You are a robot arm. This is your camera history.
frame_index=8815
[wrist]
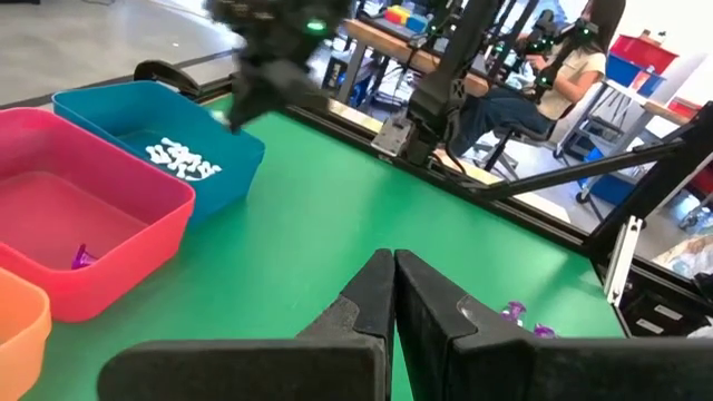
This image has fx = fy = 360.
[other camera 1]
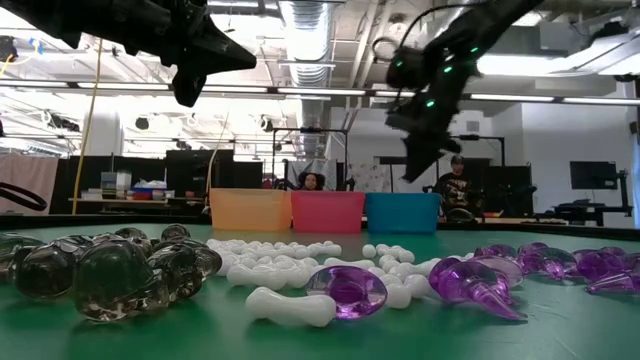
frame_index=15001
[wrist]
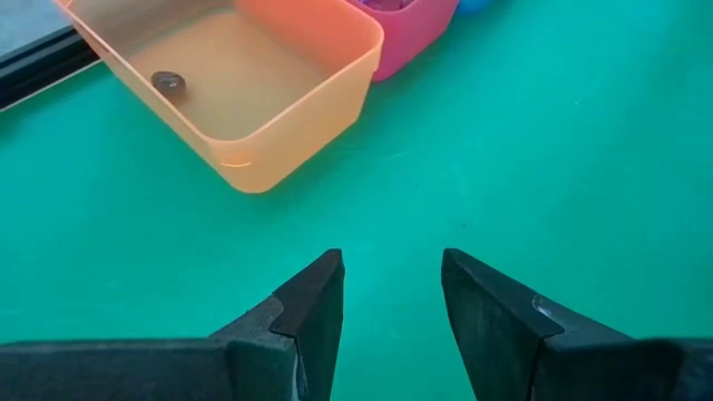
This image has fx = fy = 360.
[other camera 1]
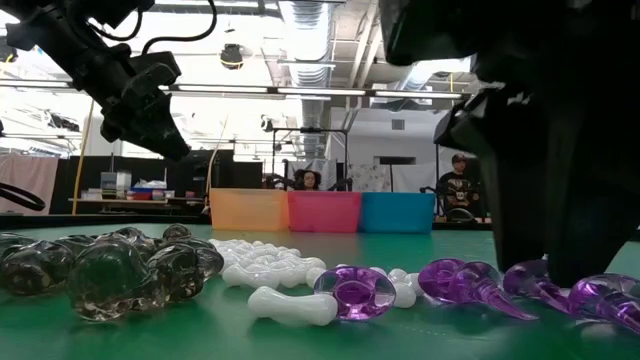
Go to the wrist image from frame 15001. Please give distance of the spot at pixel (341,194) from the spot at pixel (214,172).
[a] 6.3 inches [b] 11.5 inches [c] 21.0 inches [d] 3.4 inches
[d]
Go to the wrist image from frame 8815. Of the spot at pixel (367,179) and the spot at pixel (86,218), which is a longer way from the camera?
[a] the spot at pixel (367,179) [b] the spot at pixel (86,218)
[a]
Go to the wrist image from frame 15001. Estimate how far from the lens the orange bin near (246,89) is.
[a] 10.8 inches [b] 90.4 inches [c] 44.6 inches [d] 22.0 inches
[a]
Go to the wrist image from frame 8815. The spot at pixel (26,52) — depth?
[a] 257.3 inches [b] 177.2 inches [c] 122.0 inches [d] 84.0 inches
[d]
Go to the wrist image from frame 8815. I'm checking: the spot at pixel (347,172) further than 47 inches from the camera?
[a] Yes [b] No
[b]
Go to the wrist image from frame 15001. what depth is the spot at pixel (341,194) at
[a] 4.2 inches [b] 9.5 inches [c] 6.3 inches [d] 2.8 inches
[b]
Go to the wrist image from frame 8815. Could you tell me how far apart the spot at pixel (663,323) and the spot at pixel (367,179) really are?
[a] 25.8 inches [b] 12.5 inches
[a]
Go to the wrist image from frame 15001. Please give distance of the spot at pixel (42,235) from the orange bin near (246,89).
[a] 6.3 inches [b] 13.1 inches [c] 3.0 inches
[a]
